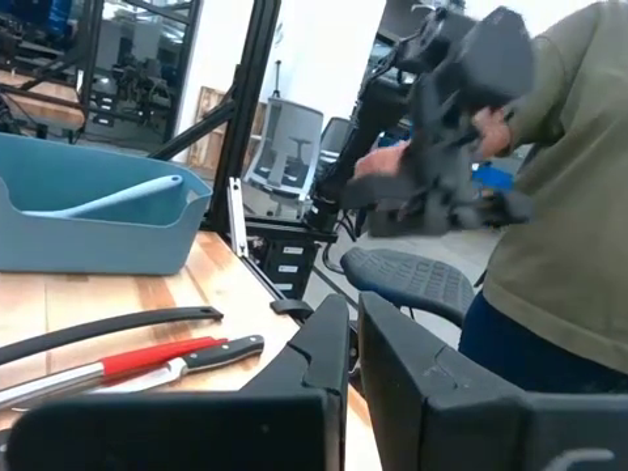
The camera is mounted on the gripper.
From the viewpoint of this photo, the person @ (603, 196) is 47 centimeters away.
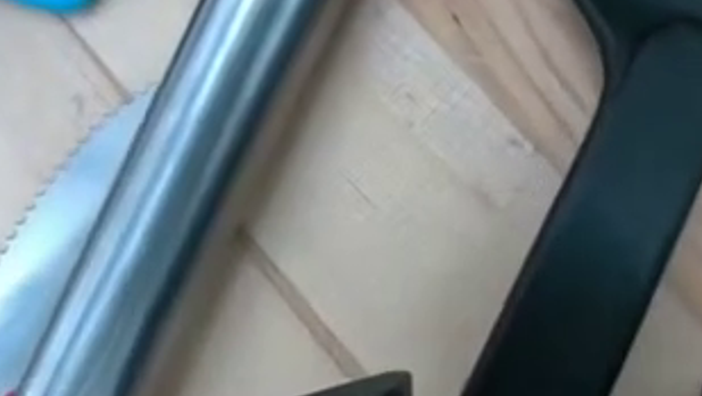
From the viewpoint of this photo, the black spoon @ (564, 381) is 9 centimeters away.
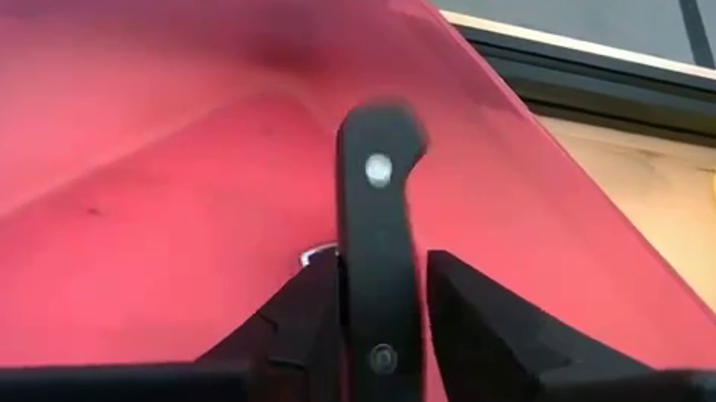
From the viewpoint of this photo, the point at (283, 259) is 15 centimeters away.
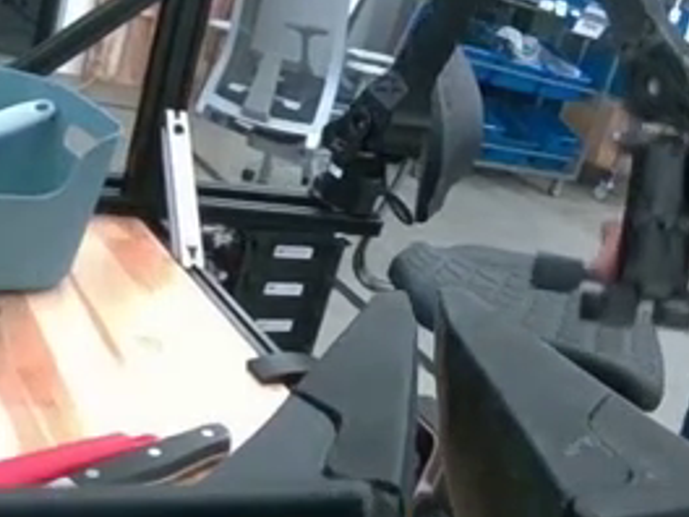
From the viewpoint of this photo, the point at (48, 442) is 44 centimeters away.
